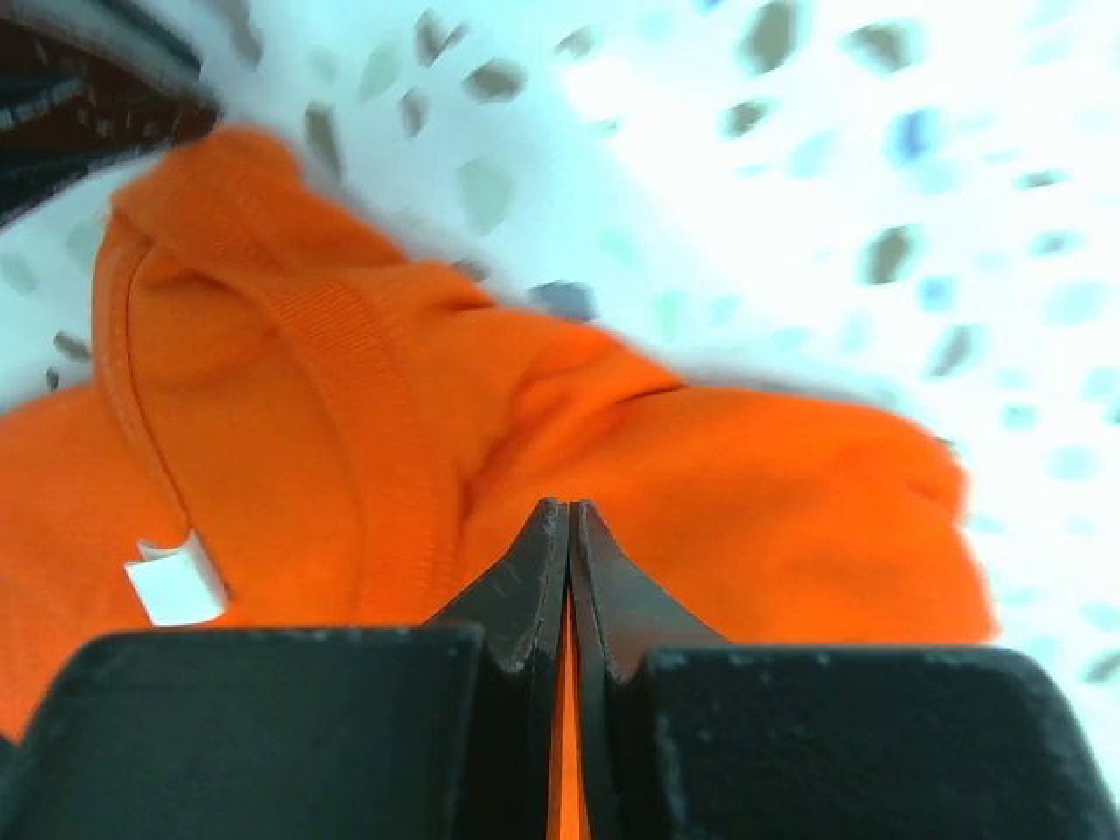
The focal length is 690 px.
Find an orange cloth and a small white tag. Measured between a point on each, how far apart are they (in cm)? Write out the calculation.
Orange cloth: pixel (308, 398), depth ≈ 16.9 cm
Small white tag: pixel (177, 581), depth ≈ 17.7 cm
Gap across the image ≈ 6.1 cm
Depth gap = 17.7 − 16.9 = 0.8 cm
Total distance = √(gap across the image² + depth gap²) = √(6.1² + 0.8²) = 6.2 cm
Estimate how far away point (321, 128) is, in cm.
18.1
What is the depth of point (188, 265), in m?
0.16
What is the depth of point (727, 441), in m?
0.20
